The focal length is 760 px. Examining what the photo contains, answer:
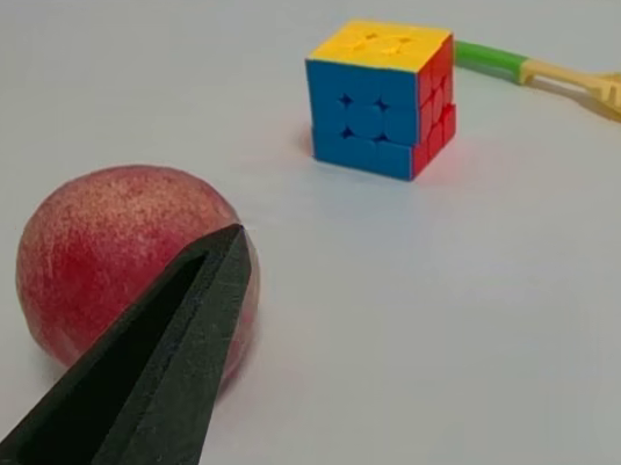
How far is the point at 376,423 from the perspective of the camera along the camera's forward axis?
0.242m

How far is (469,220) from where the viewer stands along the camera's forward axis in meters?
0.335

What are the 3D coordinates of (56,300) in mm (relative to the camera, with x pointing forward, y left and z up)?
(236, 71, -20)

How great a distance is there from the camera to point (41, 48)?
0.556m

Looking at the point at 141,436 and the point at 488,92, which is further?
the point at 488,92

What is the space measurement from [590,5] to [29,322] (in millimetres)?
476

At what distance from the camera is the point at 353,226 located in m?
0.341

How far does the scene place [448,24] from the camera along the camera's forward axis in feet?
1.804

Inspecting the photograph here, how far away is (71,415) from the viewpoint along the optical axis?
8.8cm

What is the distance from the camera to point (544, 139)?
391mm

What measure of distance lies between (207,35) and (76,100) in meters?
0.115

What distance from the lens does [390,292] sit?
11.73 inches

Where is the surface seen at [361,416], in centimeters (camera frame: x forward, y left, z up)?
(24.5, -1.7, -6.0)

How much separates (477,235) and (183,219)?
138mm

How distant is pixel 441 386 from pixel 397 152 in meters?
0.145

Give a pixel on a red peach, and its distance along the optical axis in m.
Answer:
(120, 258), 0.231 m

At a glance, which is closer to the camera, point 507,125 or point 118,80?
point 507,125

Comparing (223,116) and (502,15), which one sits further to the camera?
(502,15)
